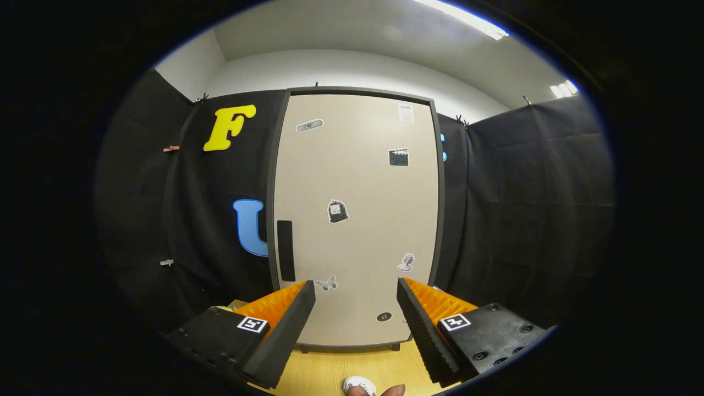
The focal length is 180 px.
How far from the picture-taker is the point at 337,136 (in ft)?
1.150

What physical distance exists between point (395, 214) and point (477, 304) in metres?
1.048

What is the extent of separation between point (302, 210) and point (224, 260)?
650 millimetres

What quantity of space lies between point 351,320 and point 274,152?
0.481 meters

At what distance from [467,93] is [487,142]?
3.241ft

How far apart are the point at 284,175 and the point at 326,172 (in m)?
0.087

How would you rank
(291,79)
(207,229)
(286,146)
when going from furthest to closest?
(291,79) → (207,229) → (286,146)

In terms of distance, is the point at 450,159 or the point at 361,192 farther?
the point at 450,159

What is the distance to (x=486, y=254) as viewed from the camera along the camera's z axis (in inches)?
32.66

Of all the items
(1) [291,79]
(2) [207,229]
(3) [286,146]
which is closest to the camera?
(3) [286,146]

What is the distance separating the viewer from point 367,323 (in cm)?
36.1

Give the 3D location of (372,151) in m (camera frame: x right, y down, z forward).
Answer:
(0.034, -0.127, 0.357)

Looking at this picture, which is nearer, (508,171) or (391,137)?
(391,137)

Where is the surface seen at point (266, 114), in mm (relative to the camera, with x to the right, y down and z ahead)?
(-492, -576, 786)

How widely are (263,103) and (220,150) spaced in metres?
0.399

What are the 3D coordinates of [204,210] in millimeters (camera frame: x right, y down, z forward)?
(-722, 29, 637)

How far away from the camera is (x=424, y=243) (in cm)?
36.9

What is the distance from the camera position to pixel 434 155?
370 mm

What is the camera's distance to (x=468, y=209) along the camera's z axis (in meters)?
1.009

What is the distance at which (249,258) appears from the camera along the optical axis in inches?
27.09

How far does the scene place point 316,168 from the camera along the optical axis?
0.346 metres

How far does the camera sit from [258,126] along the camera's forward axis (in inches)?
30.48
